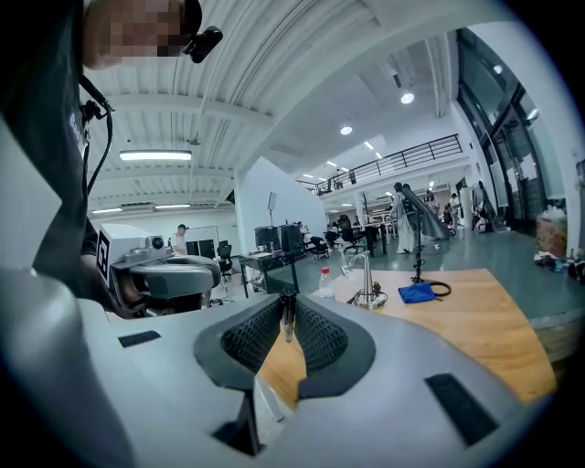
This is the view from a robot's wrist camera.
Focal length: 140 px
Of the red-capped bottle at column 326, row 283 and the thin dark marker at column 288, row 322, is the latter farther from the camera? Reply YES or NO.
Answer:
NO
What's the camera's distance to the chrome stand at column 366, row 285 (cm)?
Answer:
Estimated at 57.9cm.
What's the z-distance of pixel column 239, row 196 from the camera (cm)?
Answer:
307.5cm from the camera.
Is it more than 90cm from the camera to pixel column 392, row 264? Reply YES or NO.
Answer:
YES
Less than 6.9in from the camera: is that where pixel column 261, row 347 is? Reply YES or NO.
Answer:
YES
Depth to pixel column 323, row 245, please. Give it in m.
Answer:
It's 3.698m away.
